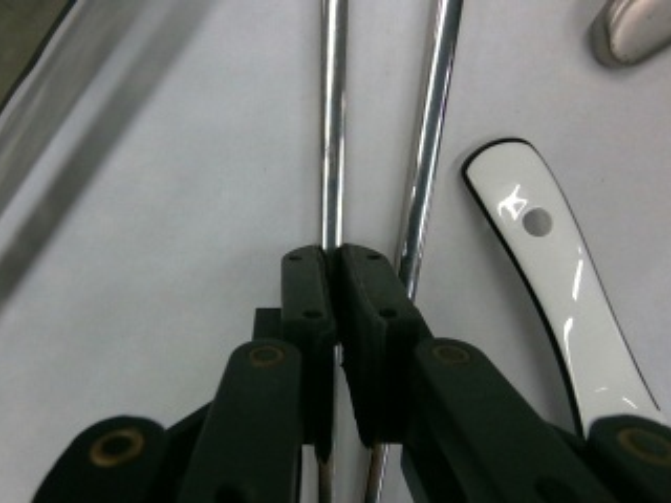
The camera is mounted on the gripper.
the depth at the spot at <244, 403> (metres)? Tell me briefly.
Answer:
About 0.057 m from the camera.
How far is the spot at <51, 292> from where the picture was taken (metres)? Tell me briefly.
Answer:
0.103 m or so.
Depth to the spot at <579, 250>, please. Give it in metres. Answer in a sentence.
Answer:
That's 0.104 m.
